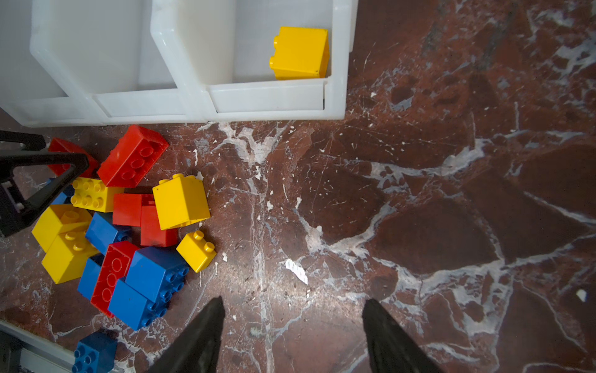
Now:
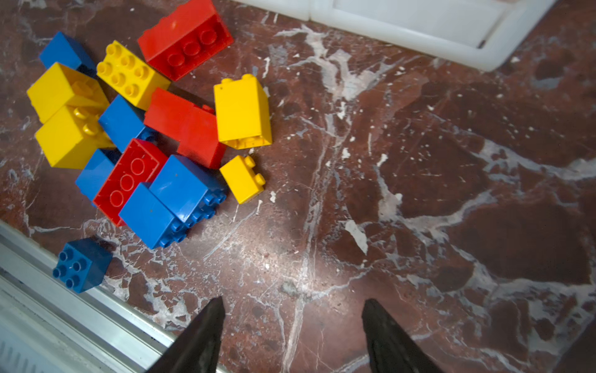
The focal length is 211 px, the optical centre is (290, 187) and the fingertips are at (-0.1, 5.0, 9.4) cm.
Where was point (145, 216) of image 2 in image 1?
[126, 304]
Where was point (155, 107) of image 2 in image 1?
[118, 213]
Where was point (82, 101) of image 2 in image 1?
[70, 226]
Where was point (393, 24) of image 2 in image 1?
[262, 110]
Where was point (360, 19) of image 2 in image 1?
[239, 114]
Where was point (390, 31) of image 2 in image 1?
[264, 114]
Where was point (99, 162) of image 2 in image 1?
[91, 268]
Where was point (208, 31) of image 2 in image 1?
[145, 148]
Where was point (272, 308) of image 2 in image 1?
[247, 354]
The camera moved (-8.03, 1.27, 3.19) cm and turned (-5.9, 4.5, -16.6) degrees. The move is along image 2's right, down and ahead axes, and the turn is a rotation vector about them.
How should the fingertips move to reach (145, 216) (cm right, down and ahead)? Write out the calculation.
In image 1: (126, 304)
Lens distortion: small
With the camera's turn undone = (126, 304) rotated by (5.9, -4.5, 16.6) degrees = (80, 230)
Disparity in x = 80 − 145 = -65 px
Pixels from centre = 80 − 290 = -210 px
Depth = (focal length × move right − pixels from centre × move ahead) ÷ disparity = (211 × (-8.03) − (-210) × 3.19) ÷ (-65) = (-1694.33 − (-669.9)) ÷ (-65) = -1024.43 ÷ (-65) = 15.8 cm
Right of the camera ≈ -10.9 cm
Down from the camera ≈ 2.0 cm
Offset = (right, down, depth) − fingertips = (-10.9, 2.0, 15.8) − (-0.1, 5.0, 9.4) = (-10.8, -3.0, 6.4) cm
Would closing now pinch that exact spot? no
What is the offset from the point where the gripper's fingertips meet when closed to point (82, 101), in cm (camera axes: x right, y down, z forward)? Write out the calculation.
In image 1: (70, 226)
Lens distortion: small
With the camera's turn undone = (70, 226) rotated by (5.9, -4.5, 16.6) degrees = (33, 134)
Disparity in x = 33 − 82 = -49 px
Pixels from centre = 33 − 290 = -257 px
Depth = (focal length × move right − pixels from centre × move ahead) ÷ disparity = (211 × (-8.03) − (-257) × 3.19) ÷ (-49) = (-1694.33 − (-819.83)) ÷ (-49) = -874.5 ÷ (-49) = 17.8 cm
Right of the camera ≈ -17.6 cm
Down from the camera ≈ -6.9 cm
Offset = (right, down, depth) − fingertips = (-17.6, -6.9, 17.8) − (-0.1, 5.0, 9.4) = (-17.5, -11.9, 8.4) cm
Would closing now pinch that exact spot? no
